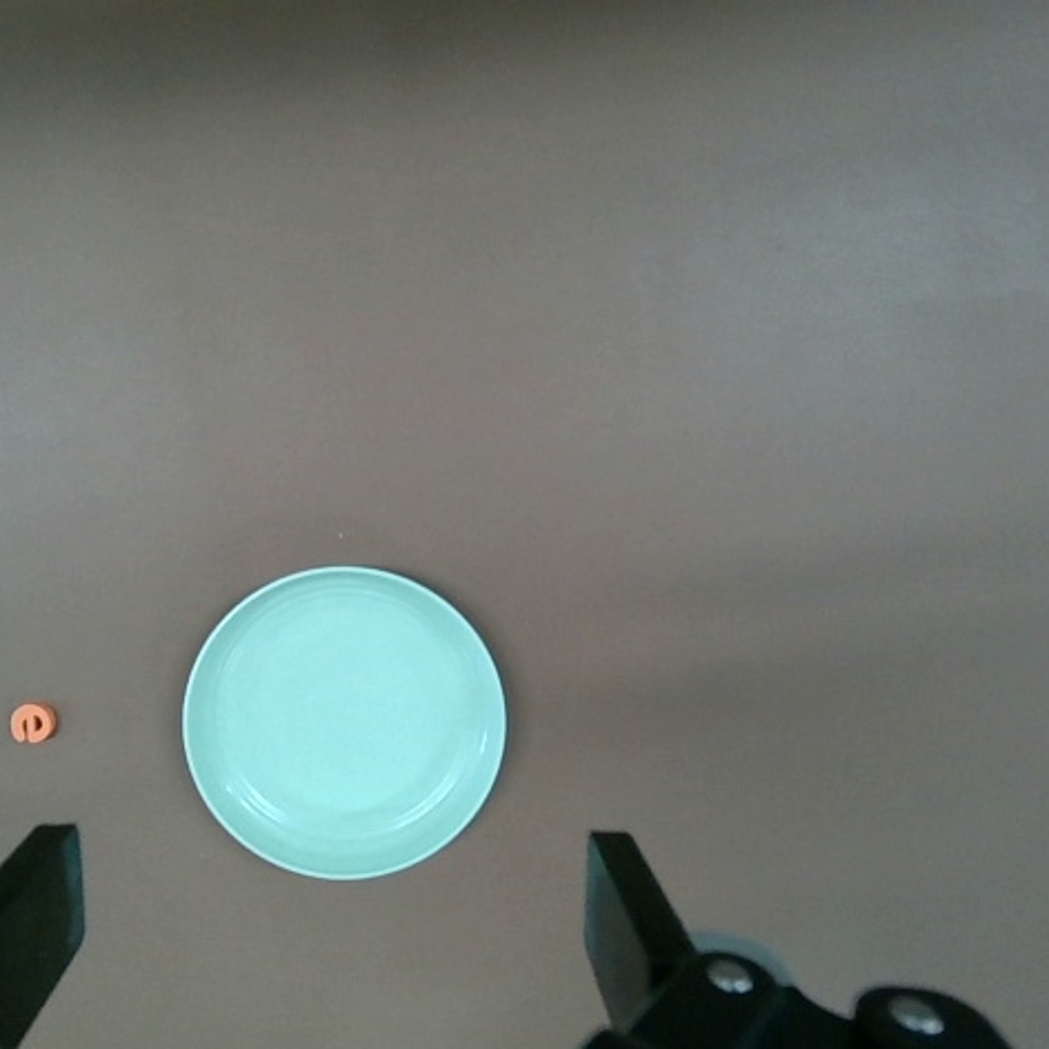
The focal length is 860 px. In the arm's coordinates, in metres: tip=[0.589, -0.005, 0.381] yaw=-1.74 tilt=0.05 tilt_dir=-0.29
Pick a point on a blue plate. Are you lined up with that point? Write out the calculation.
Blue plate: pixel (345, 710)
Spot straight below the gripper: (372, 593)
Error right in the picture ~ -0.018 m
Error up in the picture ~ -0.075 m
Picture right, in the arm's axes = (cos(yaw), sin(yaw)) = (cos(-1.74), sin(-1.74)) = (-0.168, -0.986)
Picture up, in the arm's axes = (-sin(yaw), cos(yaw)) = (0.986, -0.168)
Move = error right * picture right + error up * picture up = -0.018 * (-0.168, -0.986) + (-0.075) * (0.986, -0.168) = (-0.071, 0.030) m
Goal = tip + move = (0.589, -0.005) + (-0.071, 0.030) = (0.518, 0.025) m
Length of the move = sqrt((-0.071)**2 + 0.030**2) = 0.077 m
Lined up (within 0.02 m)? 0.077 >= 0.02, so no
